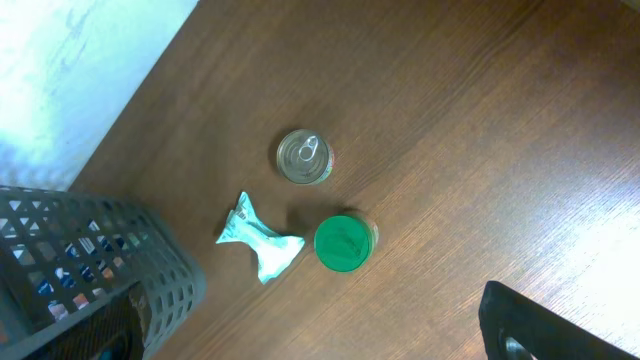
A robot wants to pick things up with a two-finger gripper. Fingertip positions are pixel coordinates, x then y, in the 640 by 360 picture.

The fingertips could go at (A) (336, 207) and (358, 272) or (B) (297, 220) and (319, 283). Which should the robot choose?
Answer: A

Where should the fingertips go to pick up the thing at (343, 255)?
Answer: [[326, 211], [369, 267]]

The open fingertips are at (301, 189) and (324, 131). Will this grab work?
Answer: Yes

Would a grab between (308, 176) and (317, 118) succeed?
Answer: No

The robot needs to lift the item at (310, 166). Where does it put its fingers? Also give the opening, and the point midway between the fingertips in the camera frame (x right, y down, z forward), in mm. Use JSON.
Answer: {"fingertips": [[301, 189], [315, 128]], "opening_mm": 90, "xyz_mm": [-12, -28, 466]}

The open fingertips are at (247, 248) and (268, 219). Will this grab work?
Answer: Yes

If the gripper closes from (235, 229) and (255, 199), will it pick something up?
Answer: No

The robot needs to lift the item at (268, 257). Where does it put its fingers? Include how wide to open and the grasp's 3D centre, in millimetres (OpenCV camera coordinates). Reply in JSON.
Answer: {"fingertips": [[249, 253], [272, 215]], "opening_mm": 70, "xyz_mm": [-83, 82, 476]}

